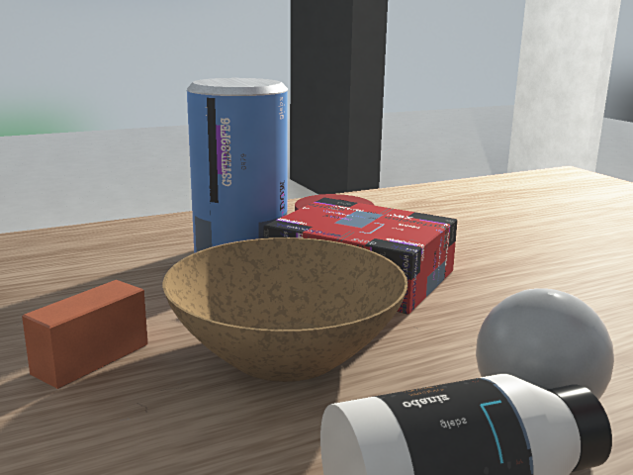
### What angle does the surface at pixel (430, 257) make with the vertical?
0 deg

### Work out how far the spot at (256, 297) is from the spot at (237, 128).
4 in

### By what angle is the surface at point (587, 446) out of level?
79 deg

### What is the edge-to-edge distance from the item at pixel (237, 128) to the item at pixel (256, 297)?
2 in

